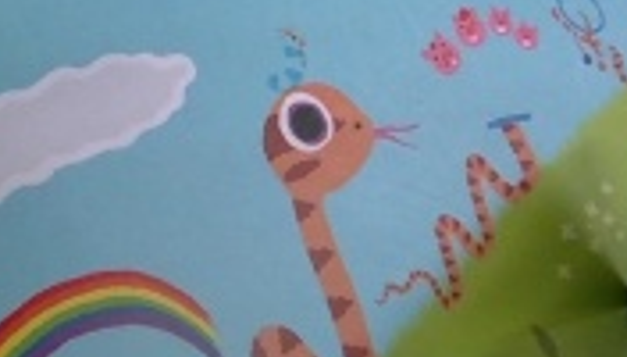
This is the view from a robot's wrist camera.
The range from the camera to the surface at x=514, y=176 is 9 cm.
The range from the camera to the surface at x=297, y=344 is 8 cm.
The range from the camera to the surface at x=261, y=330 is 8 cm.
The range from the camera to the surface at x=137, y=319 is 7 cm.
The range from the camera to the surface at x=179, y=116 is 8 cm.
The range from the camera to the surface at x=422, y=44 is 9 cm.
